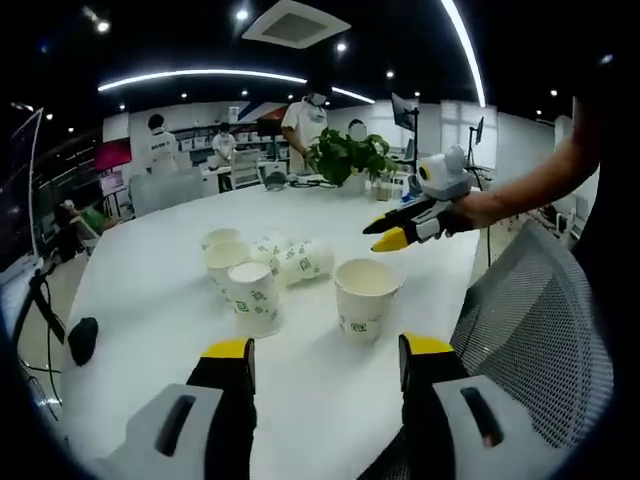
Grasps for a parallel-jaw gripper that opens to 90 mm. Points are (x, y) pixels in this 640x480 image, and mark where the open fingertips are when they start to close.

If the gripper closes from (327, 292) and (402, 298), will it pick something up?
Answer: Yes

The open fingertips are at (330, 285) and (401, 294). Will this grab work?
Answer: Yes

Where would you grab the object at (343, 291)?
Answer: [[327, 290], [403, 299]]

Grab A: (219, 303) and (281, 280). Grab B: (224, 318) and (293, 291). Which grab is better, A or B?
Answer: A

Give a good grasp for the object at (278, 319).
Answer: [[221, 296], [274, 278]]

